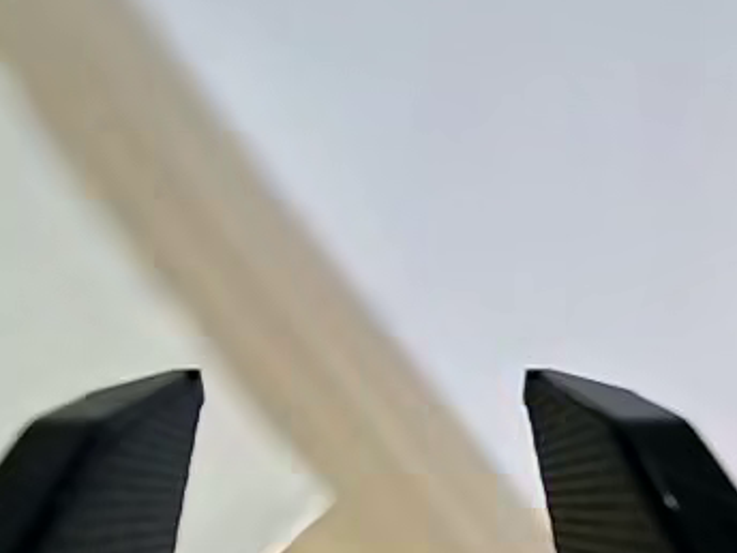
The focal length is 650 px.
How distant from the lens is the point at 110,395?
8.0 centimetres

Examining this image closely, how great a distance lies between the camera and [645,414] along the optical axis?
7.6cm

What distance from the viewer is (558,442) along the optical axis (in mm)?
90

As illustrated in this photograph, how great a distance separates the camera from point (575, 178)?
561 millimetres

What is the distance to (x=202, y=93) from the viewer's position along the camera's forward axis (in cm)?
58.8

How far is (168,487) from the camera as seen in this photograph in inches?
3.40

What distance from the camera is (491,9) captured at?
0.539 meters

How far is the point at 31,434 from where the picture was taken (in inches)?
2.59
